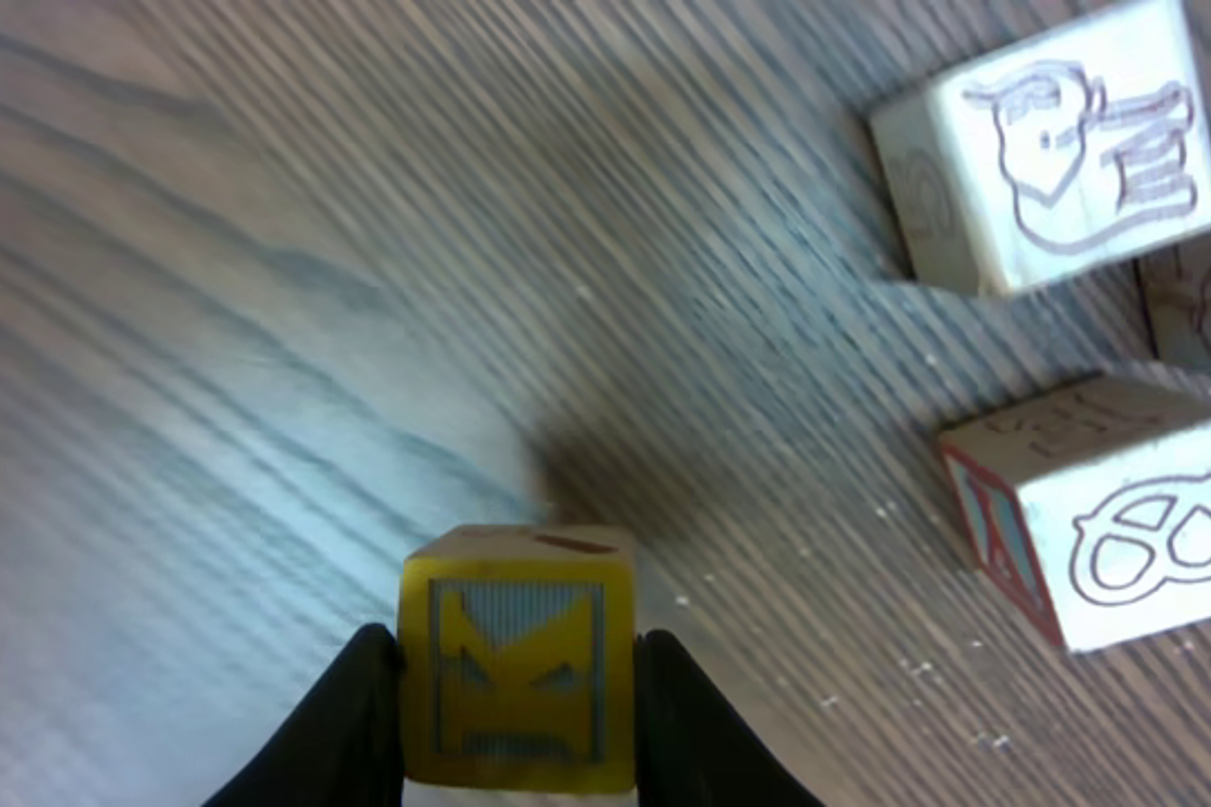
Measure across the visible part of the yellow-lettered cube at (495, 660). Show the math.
Real size: about 2.8 cm
Edge pixels: (407, 660), (631, 660)
Apparent size = 631 - 407 = 224 px
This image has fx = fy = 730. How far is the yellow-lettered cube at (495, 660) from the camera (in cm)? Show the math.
Distance = focal length * real size / apparent size = 730 * 2.8 / 224 = 9.1 cm
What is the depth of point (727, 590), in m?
0.143
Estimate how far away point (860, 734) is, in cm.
14.6
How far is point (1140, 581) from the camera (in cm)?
10.3
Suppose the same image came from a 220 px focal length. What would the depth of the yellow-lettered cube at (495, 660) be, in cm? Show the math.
Distance = focal length * real size / apparent size = 220 * 2.8 / 224 = 2.8 cm
